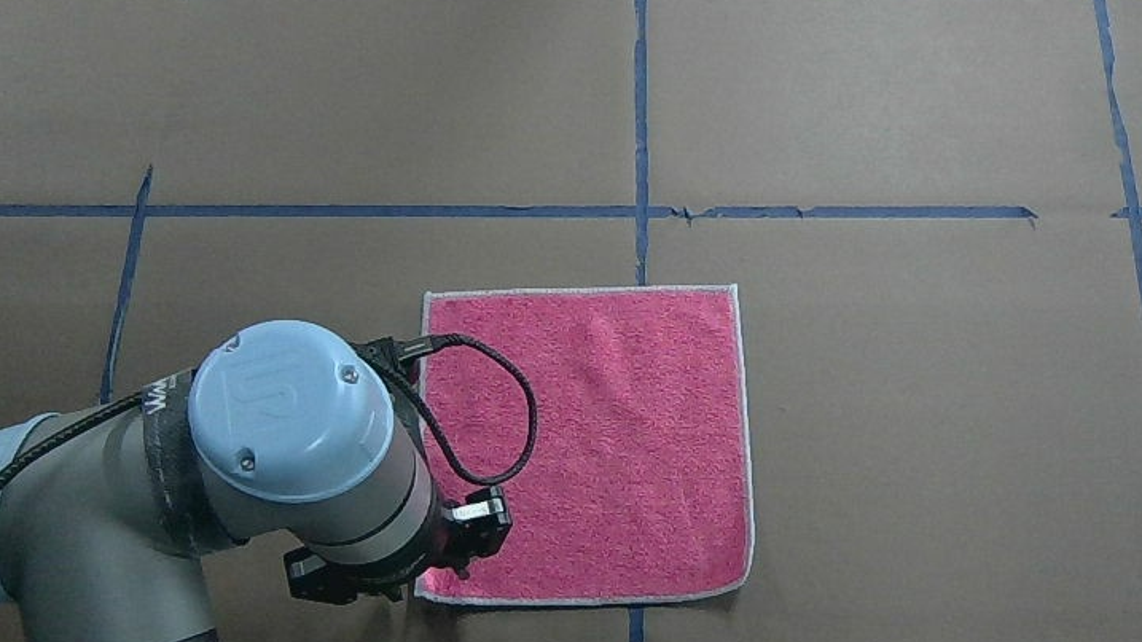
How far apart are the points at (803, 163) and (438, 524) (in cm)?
45.4
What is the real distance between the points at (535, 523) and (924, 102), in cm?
47.5
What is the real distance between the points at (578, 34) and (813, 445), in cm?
41.2
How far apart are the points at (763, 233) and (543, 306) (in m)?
0.19
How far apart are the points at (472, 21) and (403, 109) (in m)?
0.10
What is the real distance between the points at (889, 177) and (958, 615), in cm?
35.0
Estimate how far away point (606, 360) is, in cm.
84.5
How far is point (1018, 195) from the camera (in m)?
0.91
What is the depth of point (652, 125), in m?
0.93
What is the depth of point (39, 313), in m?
0.86
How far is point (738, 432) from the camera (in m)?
0.83
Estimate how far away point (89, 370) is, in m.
0.85
